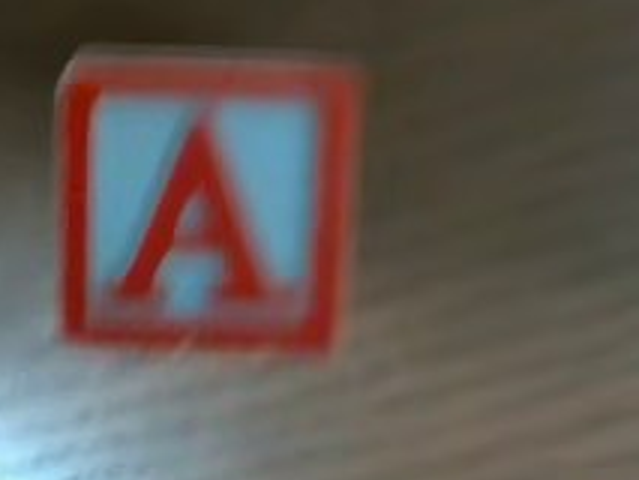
### Which one's further back, the point at (169, 181) or the point at (223, 421)?
The point at (223, 421).

### Measured from the camera, is the point at (295, 205) farther than the point at (394, 463)?
No.

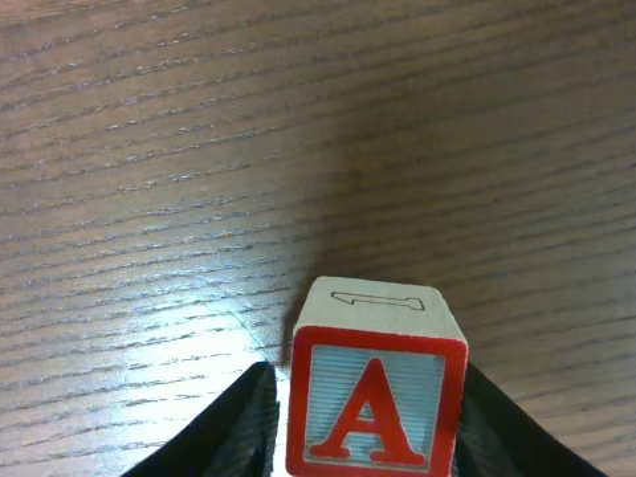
### Which one's further back, the point at (539, 308) or the point at (420, 387)?
The point at (539, 308).

### Measured from the camera, is the point at (535, 264) farther than the point at (334, 439)?
Yes.

